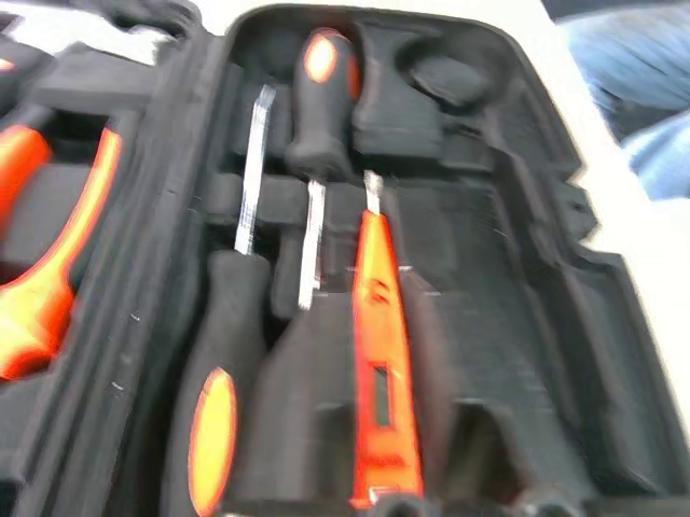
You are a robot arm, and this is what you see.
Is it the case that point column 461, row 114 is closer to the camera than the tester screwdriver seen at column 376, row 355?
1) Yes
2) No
2)

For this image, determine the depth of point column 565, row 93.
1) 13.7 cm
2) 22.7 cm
2)

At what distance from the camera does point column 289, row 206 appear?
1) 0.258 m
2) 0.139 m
2)

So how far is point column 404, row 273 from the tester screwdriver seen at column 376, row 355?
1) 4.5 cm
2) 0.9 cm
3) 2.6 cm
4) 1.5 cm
3)

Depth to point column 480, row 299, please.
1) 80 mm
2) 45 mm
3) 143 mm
3)

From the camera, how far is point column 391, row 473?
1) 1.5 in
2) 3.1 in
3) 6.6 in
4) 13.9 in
2)

